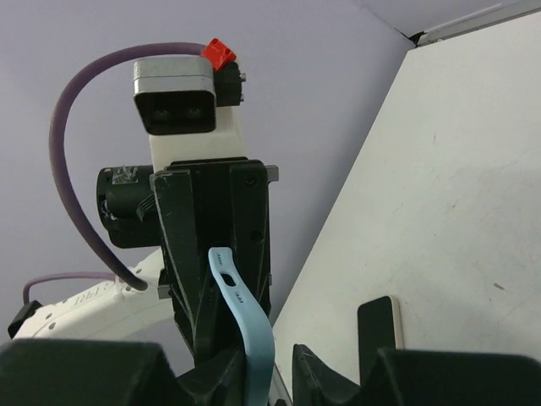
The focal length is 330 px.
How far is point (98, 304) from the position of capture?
1.110ft

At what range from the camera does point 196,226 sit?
179 millimetres

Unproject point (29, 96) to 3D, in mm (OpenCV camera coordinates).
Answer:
(-376, -166, 517)

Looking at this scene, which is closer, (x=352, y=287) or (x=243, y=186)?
(x=243, y=186)

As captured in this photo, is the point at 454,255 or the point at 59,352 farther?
the point at 454,255

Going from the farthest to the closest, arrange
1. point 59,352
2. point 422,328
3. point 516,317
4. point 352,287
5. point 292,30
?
point 292,30 > point 352,287 > point 422,328 > point 516,317 > point 59,352

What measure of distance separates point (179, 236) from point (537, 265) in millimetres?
322

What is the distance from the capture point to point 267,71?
65.7 cm

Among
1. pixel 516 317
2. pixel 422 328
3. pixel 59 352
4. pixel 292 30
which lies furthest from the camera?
pixel 292 30

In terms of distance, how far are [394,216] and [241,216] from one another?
34.7 cm

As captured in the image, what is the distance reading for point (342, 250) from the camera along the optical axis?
54.6cm

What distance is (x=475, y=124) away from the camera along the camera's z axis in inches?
15.91

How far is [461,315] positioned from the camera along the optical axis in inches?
13.66

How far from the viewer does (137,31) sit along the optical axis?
1.840 feet

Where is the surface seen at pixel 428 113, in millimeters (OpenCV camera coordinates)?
(230, -127, 477)

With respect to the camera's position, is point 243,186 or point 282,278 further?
point 282,278

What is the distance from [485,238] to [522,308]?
76mm

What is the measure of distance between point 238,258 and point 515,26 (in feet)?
1.49

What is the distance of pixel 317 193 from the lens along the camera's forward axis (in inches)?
28.55

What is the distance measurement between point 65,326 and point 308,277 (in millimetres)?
387

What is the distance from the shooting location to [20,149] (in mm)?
525

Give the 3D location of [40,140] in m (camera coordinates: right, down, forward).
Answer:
(-0.373, -0.100, 0.537)

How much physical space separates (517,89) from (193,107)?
1.262 feet
